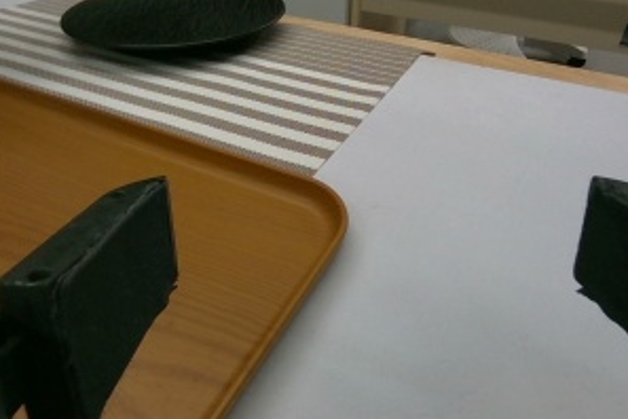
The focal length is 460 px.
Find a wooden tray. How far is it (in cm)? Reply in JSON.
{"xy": [3, 161], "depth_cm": 26.3}
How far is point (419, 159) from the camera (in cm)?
28.1
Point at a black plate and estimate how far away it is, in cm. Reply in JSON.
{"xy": [174, 15], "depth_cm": 46.9}
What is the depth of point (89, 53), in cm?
40.3
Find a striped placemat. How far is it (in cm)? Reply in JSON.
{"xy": [273, 102], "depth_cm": 33.8}
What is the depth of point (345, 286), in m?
0.20
